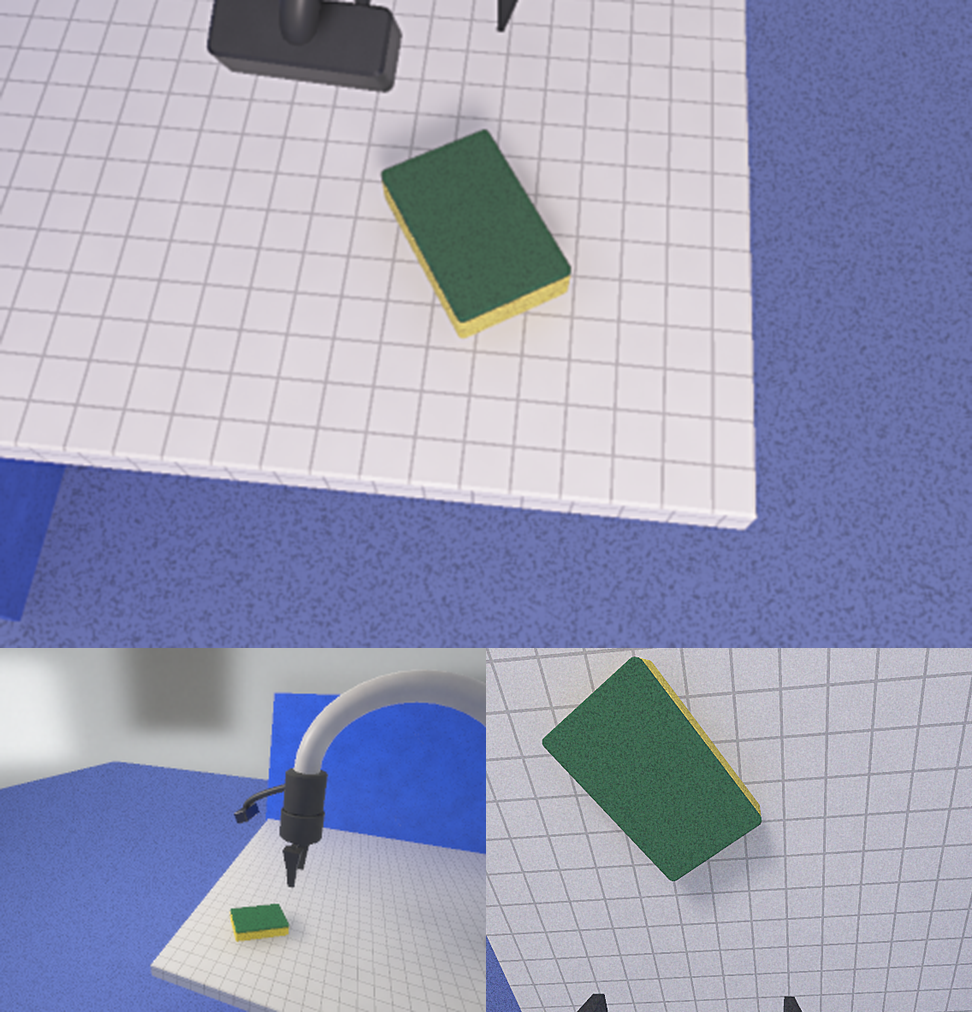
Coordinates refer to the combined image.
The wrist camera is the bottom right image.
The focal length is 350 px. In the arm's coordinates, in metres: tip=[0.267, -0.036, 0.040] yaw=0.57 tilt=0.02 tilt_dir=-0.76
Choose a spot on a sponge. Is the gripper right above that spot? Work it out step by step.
Sponge: pixel (653, 770)
Going straight down, the gripper lands at: (717, 857)
Error right in the picture ≈ -0.031 m
Error up in the picture ≈ 0.070 m
Picture right, in the arm's axes = (cos(yaw), sin(yaw)) = (cos(0.57), sin(0.57)) = (0.842, 0.540)
Picture up, in the arm's axes = (-sin(yaw), cos(yaw)) = (-0.540, 0.842)
Move = error right · picture right + error up · picture up = -0.031 · (0.842, 0.540) + 0.070 · (-0.540, 0.842) = (-0.064, 0.042) m
New position = tip + move = (0.267, -0.036) + (-0.064, 0.042) = (0.203, 0.006) m
Distance to move = √((-0.064)² + 0.042²) = 0.077 m
Lined up (within 0.02 m)? 0.077 ≥ 0.02, so no
